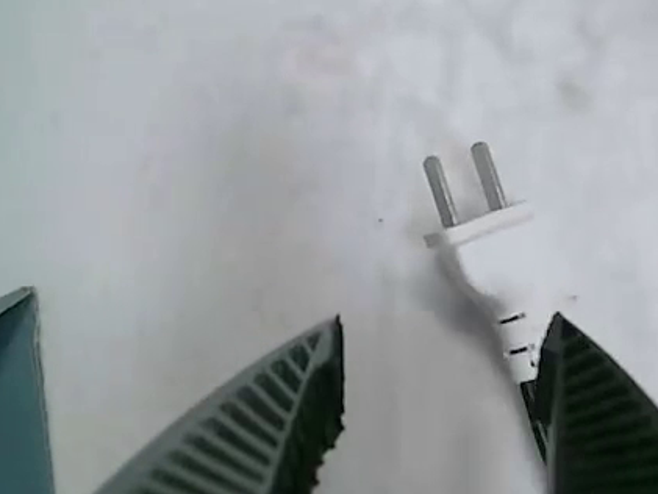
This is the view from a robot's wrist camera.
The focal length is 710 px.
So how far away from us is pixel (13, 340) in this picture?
about 20.5 cm

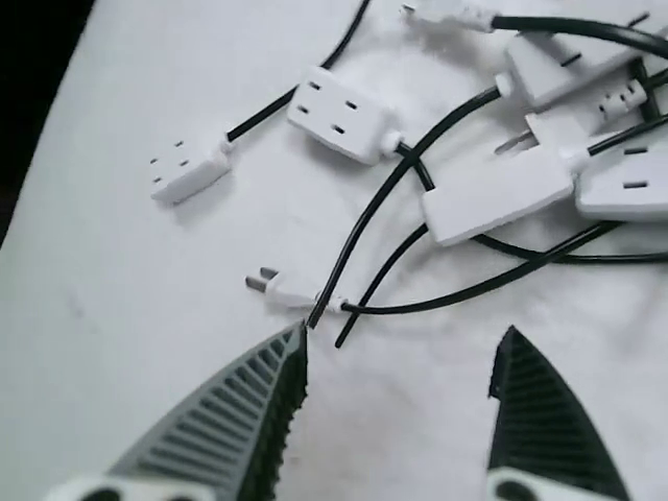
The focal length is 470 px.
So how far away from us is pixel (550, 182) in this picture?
about 15.1 cm

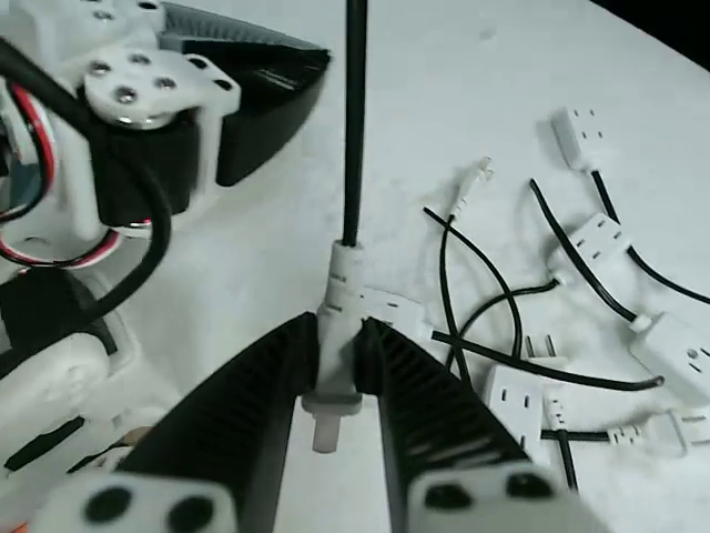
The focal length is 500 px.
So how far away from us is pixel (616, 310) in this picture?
about 30.1 cm

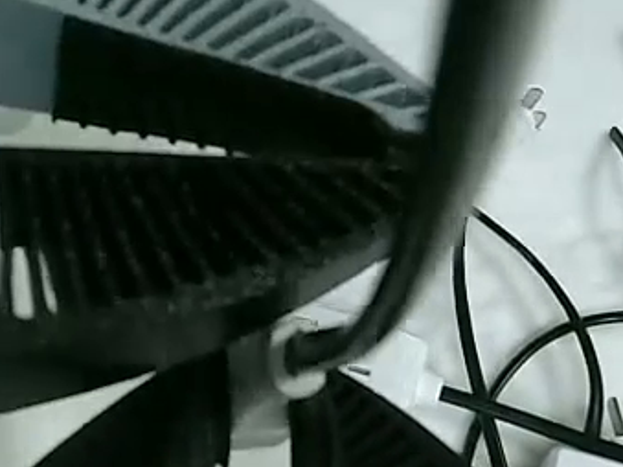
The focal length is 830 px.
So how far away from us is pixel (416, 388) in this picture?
about 28.4 cm

